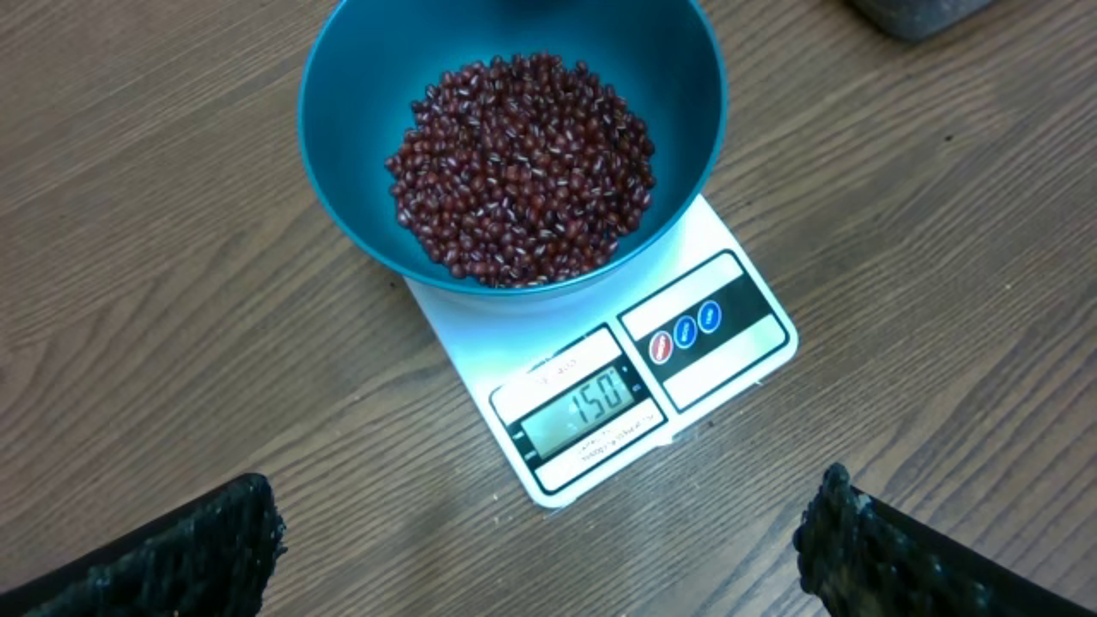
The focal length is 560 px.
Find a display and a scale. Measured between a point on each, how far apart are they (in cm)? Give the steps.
Display: at (585, 408), depth ≈ 26.6 cm
Scale: at (600, 365), depth ≈ 26.8 cm
Offset in the image plane ≈ 2.2 cm
Depth offset = 26.8 - 26.6 = 0.2 cm
Straight-line distance = √(offset in the image plane² + depth offset²) = √(2.2² + 0.2²) = 2.2 cm
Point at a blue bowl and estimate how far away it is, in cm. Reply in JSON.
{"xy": [389, 43], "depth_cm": 25.4}
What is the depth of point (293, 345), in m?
0.30
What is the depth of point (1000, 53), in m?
0.33
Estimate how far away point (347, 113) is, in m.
0.24
